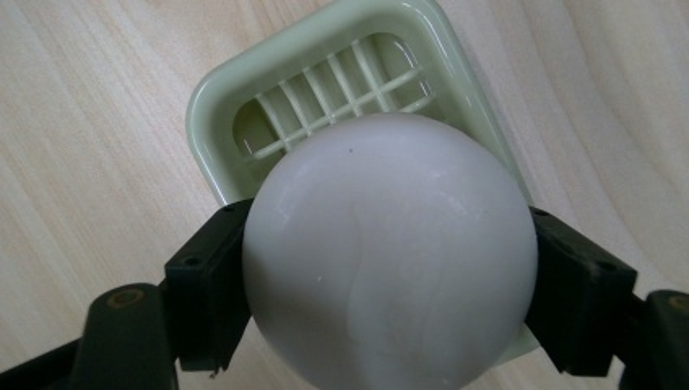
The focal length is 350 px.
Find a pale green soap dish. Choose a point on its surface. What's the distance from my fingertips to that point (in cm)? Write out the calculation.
Where the fingertips would meet: pixel (371, 215), depth ≈ 11.2 cm
Pale green soap dish: pixel (369, 59), depth ≈ 11.4 cm
Ahead = object depth − fingertip depth = 11.4 − 11.2 = 0.2 cm
Right of the fingertips ≈ 0.0 cm
Down from the fingertips ≈ -5.0 cm
Straight-line distance = √(ahead² + right² + down²) = √(0.2² + 0.0² + (-5.0)²) = 5.0 cm
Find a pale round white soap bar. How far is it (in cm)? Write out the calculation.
Pixel: (390, 236)
Edges: (244, 251), (535, 251)
Apparent size = 535 − 244 = 291 px
Physical size ≈ 6.1 cm
Distance from the camera = focal length × physical size ÷ apparent size = 350 × 6.1 ÷ 291 = 7.3 cm
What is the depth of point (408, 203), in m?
0.067
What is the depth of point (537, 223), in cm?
8.3
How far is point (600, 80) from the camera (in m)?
0.129
